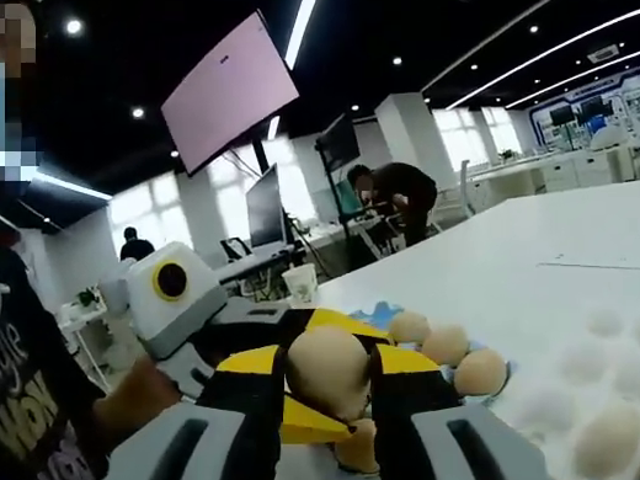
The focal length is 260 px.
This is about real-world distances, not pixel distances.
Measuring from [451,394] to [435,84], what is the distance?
521.2 centimetres

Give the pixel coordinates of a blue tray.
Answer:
(382,313)

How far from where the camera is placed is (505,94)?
14.143 feet

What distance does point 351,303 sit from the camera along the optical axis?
0.491 m

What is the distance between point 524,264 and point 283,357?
42.2cm

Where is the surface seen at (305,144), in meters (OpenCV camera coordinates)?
(-0.282, -1.848, 4.796)

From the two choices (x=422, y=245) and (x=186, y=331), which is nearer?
(x=186, y=331)

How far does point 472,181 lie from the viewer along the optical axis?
9.243 feet

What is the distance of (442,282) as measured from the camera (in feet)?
1.391

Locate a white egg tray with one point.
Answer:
(601,334)

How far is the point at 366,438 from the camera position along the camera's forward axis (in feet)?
0.392

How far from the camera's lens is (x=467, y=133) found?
15.637ft

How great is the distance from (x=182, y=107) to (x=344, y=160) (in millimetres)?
1241

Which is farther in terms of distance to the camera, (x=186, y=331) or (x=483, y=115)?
(x=483, y=115)

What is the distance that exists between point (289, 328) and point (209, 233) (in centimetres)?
483.5

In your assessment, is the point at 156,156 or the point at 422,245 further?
the point at 156,156

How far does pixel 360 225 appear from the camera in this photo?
217.5 centimetres

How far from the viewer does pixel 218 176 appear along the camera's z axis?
4575 millimetres

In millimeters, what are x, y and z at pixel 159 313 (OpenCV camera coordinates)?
(-107, 50, 145)
